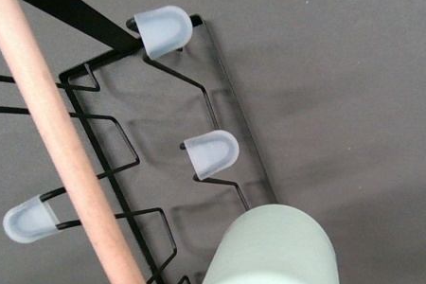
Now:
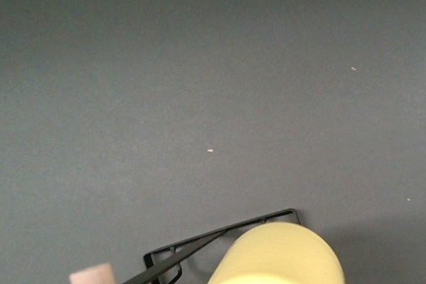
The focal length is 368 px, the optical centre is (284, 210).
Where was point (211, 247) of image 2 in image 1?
[127, 64]
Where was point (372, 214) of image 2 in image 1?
[273, 19]
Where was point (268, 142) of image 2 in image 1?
out of view
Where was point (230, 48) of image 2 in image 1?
out of view
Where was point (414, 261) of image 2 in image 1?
[315, 63]
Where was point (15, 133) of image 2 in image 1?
out of view
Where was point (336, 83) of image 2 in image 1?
out of view
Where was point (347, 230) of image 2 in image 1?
[252, 37]
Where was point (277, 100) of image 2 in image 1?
out of view
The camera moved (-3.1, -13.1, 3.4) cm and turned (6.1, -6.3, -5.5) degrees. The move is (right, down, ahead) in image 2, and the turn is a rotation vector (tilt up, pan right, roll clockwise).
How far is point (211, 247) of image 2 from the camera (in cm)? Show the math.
Match in image 1: (127, 64)
Lens distortion: small
With the camera's turn undone = (127, 64) rotated by (-6.1, 6.3, 5.5) degrees = (189, 101)
Shift in y = 101 − 247 = -146 px
Pixels from centre = 101 − 210 = -109 px
Depth = (focal length × move down − pixels from centre × move ahead) ÷ shift = (368 × (-13.1) − (-109) × 3.4) ÷ (-146) = (-4820.8 − (-370.6)) ÷ (-146) = -4450.2 ÷ (-146) = 30.5 cm
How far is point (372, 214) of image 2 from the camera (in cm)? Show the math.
Match in image 1: (273, 19)
Lens distortion: small
With the camera's turn undone = (273, 19) rotated by (-6.1, 6.3, 5.5) degrees = (329, 67)
Shift in y = 67 − 214 = -147 px
Pixels from centre = 67 − 210 = -143 px
Depth = (focal length × move down − pixels from centre × move ahead) ÷ shift = (368 × (-13.1) − (-143) × 3.4) ÷ (-147) = (-4820.8 − (-486.2)) ÷ (-147) = -4334.6 ÷ (-147) = 29.5 cm
